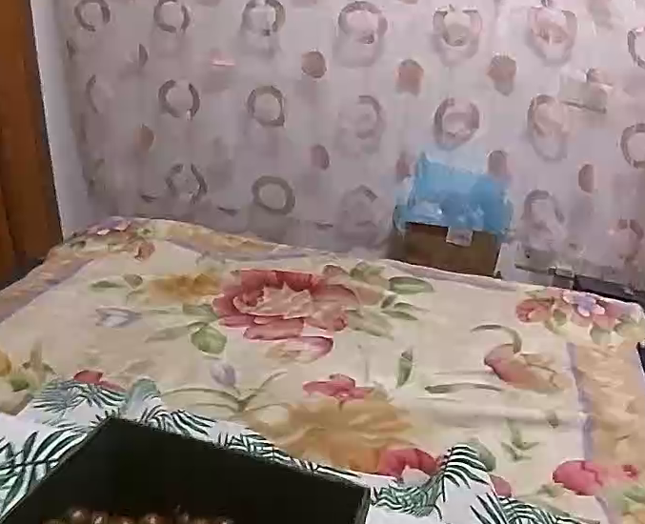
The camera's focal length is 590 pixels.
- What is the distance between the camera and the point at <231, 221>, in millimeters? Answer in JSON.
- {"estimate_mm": 2175}
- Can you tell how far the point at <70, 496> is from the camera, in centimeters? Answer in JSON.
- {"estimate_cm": 22}
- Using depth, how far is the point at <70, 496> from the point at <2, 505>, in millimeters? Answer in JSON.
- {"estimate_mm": 75}
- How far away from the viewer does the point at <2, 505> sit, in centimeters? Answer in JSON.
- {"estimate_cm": 26}
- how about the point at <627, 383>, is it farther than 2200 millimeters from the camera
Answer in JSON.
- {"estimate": false}
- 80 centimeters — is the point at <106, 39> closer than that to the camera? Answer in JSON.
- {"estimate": false}
